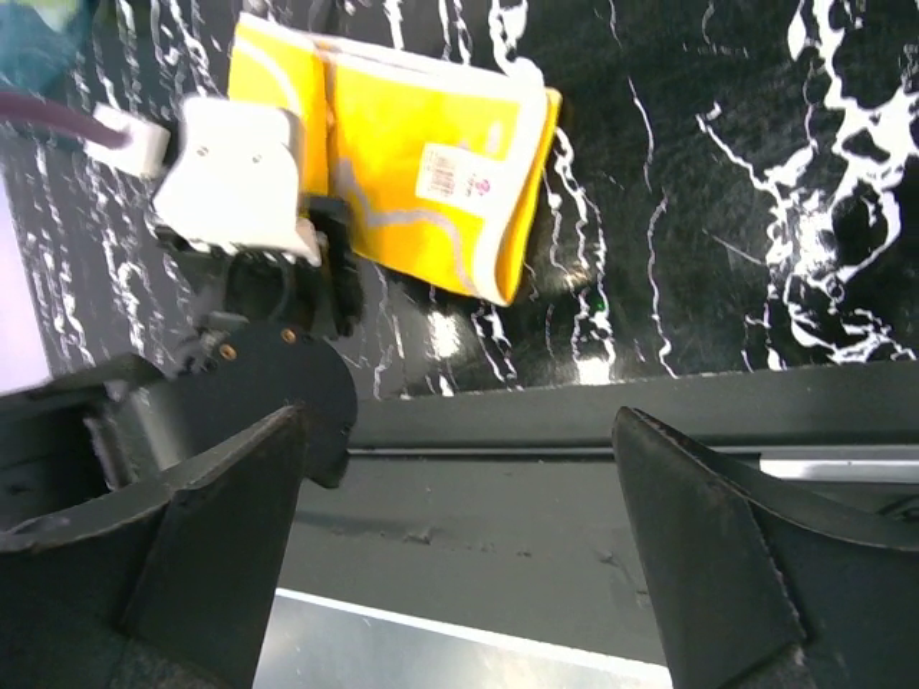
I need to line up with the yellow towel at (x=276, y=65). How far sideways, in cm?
11.0 left
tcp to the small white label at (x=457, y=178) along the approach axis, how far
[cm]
19.5
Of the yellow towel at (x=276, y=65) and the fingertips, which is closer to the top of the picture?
the yellow towel at (x=276, y=65)
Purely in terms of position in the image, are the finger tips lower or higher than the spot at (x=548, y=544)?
higher
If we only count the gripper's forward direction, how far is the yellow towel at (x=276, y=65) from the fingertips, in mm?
265
